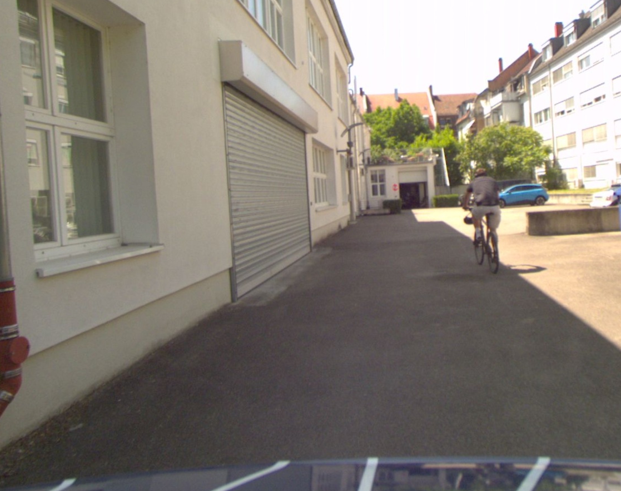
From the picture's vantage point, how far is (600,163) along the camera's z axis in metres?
37.2

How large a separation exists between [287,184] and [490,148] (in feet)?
131

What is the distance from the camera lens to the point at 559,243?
11.8 m

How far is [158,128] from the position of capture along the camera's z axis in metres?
5.54

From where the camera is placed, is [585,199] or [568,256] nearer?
[568,256]

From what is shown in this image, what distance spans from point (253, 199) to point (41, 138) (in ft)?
14.8

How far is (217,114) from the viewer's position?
7171 mm

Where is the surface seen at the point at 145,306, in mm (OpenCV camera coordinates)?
(-1545, 563, 5178)

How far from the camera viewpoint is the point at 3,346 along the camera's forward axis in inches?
135

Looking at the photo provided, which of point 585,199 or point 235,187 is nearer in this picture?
point 235,187

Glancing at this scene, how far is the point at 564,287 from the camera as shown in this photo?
715cm

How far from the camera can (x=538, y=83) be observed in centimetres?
4805

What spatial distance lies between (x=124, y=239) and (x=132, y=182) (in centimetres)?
58

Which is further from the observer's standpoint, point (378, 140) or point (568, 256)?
point (378, 140)

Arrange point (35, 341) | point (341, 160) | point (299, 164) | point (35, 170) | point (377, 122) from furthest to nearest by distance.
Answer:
point (377, 122) > point (341, 160) > point (299, 164) > point (35, 170) > point (35, 341)

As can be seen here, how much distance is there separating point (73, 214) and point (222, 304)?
8.50 feet

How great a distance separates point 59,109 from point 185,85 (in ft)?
5.03

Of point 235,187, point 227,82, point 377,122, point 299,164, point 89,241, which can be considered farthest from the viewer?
point 377,122

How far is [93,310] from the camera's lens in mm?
4397

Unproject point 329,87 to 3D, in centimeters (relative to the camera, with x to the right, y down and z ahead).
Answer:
(78, -598, 1884)

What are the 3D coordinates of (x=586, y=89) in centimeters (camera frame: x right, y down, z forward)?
(2267, -1268, 3814)

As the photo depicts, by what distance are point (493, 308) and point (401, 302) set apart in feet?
4.48

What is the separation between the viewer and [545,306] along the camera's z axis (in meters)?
6.20
